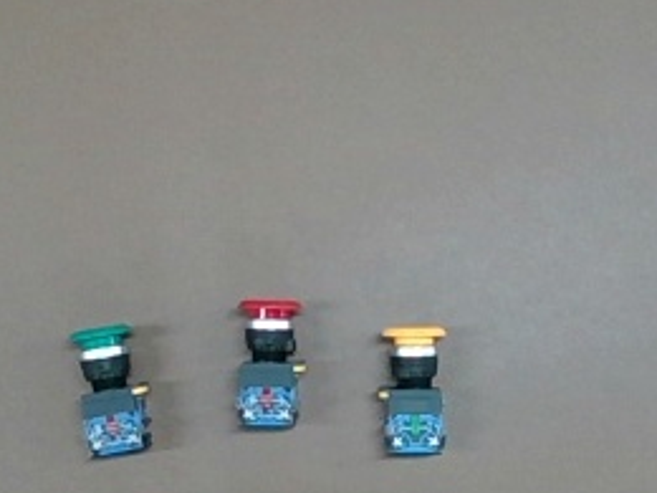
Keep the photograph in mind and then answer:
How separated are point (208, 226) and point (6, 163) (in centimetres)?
13.5

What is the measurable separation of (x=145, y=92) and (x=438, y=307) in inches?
9.06

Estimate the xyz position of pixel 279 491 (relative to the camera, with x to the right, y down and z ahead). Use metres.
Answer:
(-0.031, 0.154, 0.605)

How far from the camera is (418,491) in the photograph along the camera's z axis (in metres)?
0.60

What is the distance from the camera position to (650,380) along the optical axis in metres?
0.60

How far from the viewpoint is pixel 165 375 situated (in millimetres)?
619

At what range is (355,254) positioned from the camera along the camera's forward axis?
0.62 metres

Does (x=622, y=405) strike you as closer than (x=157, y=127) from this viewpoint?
Yes

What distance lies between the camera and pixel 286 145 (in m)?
0.63

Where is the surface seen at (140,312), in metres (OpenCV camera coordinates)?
(-0.118, 0.043, 0.625)

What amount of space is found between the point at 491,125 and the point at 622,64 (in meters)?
0.09

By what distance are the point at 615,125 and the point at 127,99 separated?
0.31 meters

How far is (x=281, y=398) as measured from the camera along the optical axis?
1.921 ft

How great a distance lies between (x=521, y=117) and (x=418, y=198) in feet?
0.27

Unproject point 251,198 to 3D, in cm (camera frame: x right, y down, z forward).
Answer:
(-4.8, -2.9, 63.1)

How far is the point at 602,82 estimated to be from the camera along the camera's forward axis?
0.63 m

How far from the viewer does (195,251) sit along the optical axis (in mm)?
628

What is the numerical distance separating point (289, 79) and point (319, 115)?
0.03 metres

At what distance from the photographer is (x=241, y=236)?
24.72 inches
